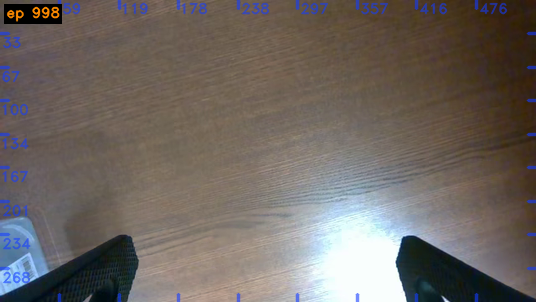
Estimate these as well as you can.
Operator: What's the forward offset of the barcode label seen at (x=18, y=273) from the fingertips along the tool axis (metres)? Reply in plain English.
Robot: Projected onto the approach axis, the distance from the fingertips to the barcode label seen at (x=18, y=273) comes to 0.140m.
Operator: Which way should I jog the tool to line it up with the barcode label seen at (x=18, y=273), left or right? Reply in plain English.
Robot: The side of the gripper that the barcode label seen at (x=18, y=273) is on is the left.
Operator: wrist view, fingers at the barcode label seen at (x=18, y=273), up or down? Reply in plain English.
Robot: In the camera picture, the jaws need to travel toward the barcode label seen at (x=18, y=273) by going down.
